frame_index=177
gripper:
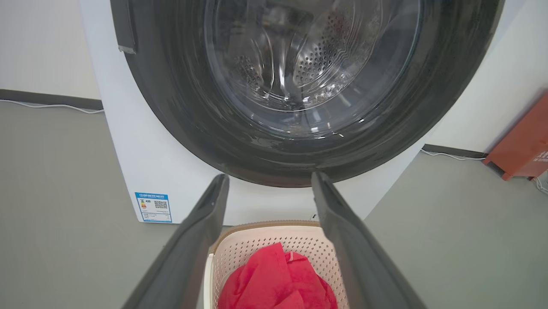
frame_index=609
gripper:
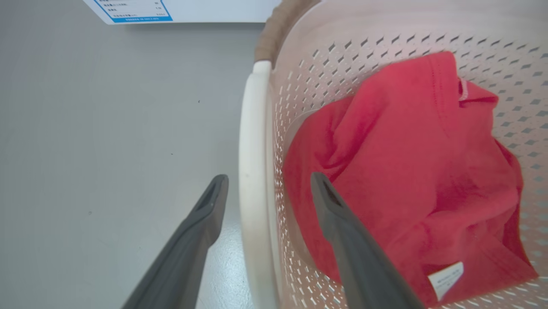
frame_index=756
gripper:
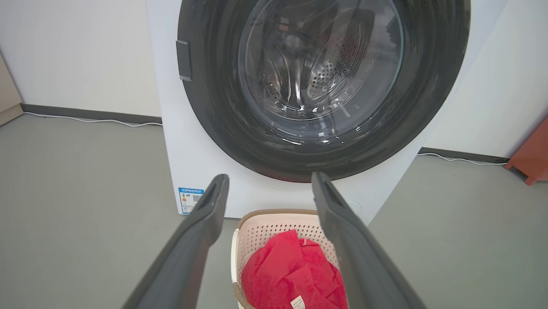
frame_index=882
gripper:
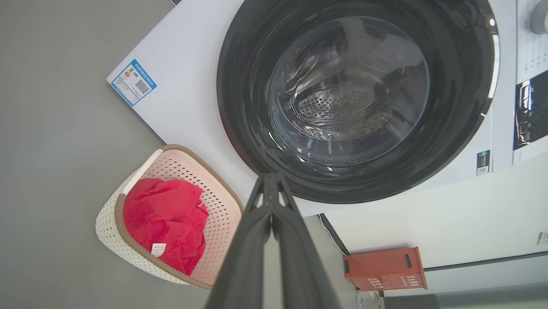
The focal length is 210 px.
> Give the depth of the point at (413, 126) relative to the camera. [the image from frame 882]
41.3 cm
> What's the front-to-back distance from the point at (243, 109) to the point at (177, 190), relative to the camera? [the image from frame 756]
14.5 cm
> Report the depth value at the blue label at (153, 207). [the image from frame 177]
49.1 cm
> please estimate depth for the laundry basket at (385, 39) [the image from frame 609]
14.8 cm
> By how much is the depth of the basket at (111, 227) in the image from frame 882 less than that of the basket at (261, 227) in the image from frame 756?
20.2 cm
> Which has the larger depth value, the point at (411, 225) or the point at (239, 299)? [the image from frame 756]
The point at (411, 225)
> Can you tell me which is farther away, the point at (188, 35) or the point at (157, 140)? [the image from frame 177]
The point at (157, 140)
